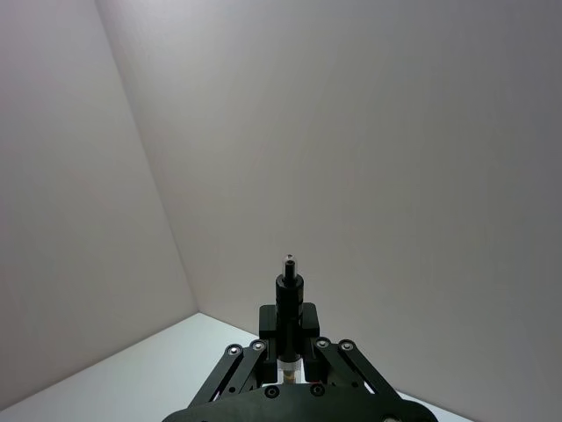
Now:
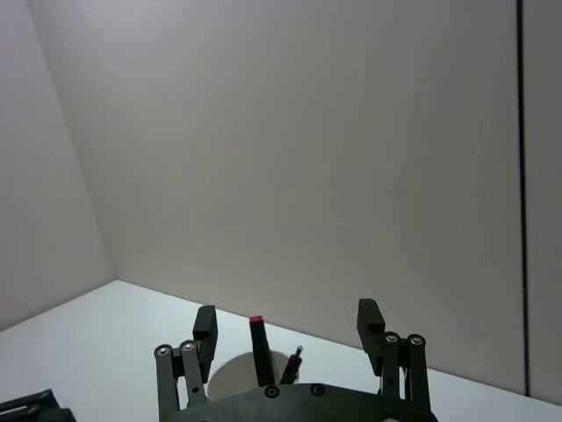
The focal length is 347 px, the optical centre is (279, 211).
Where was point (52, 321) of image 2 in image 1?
[139, 354]
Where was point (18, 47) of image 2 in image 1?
[107, 105]
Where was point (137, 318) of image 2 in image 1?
[212, 355]
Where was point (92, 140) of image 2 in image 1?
[169, 179]
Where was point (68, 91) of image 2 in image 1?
[148, 137]
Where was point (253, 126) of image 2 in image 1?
[308, 151]
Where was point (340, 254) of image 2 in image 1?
[419, 292]
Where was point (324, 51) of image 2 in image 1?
[376, 57]
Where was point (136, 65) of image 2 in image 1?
[197, 105]
